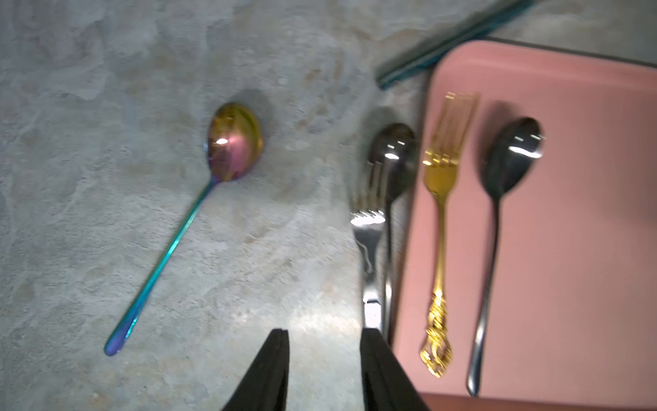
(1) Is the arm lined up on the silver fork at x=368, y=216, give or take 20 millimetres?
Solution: No
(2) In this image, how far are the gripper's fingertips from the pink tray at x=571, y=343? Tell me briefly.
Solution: Distance from the fingertips to the pink tray: 242 millimetres.
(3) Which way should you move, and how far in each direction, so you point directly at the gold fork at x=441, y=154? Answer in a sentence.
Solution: In its own frame, the gripper should go toward the gold fork at x=441, y=154 by 89 millimetres to the right and 42 millimetres up.
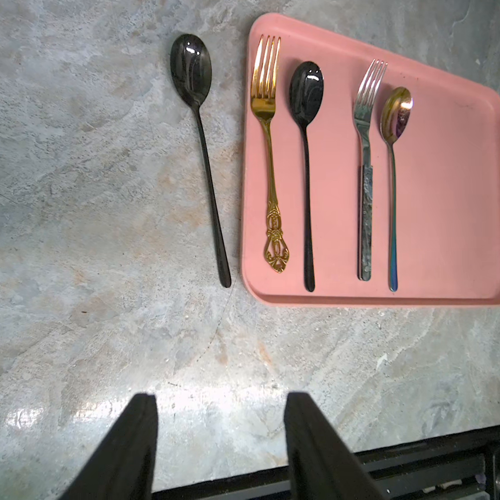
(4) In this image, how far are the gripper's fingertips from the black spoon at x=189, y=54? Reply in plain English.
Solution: Distance from the fingertips to the black spoon at x=189, y=54: 258 millimetres.
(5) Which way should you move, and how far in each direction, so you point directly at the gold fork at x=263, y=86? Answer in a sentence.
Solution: In its own frame, the gripper should go toward the gold fork at x=263, y=86 by 41 millimetres to the right and 78 millimetres up.
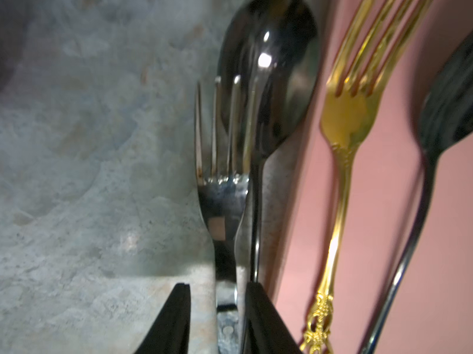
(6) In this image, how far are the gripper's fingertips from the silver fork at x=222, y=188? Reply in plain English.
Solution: Distance from the fingertips to the silver fork at x=222, y=188: 48 millimetres.
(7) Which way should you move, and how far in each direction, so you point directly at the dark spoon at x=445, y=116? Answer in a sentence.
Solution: In its own frame, the gripper should go toward the dark spoon at x=445, y=116 by 97 millimetres to the right and 72 millimetres up.
